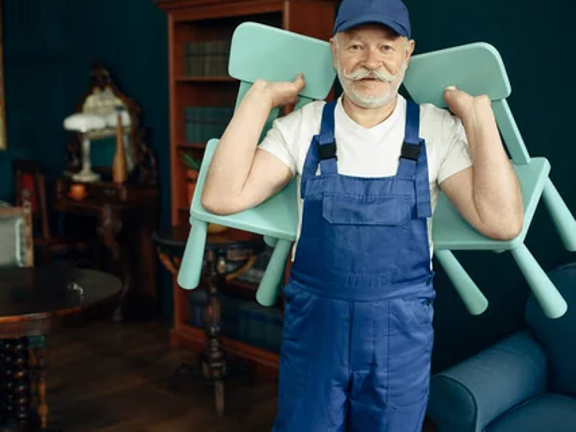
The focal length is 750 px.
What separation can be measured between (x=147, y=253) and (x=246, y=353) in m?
1.26

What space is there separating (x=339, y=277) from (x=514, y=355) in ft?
3.79

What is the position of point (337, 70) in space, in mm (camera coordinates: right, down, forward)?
(117, -341, 1767)

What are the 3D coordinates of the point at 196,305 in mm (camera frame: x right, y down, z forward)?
(-524, 512, 4329)

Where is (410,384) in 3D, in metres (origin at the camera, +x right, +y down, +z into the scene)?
(0.28, 0.39, 1.74)

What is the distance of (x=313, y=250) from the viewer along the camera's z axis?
5.65 feet

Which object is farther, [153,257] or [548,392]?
[153,257]

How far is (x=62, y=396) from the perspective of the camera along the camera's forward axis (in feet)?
12.0

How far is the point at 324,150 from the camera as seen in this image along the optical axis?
1.71 metres

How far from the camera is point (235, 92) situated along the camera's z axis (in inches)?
169

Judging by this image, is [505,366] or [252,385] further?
[252,385]

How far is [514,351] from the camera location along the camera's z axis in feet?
8.55

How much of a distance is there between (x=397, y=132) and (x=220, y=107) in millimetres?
2605

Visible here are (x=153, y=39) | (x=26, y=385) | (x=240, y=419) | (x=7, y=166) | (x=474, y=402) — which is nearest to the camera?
(x=474, y=402)

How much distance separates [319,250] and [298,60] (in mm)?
471

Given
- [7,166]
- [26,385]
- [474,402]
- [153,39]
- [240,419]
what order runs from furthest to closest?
[7,166]
[153,39]
[240,419]
[26,385]
[474,402]

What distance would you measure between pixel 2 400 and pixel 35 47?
3526 mm

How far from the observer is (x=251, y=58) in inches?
70.6

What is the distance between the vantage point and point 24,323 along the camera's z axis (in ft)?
8.09

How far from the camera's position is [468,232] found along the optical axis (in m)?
1.73

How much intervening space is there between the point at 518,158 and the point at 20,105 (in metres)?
4.93

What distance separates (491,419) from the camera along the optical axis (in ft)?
7.81

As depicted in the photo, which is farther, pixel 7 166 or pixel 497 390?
pixel 7 166
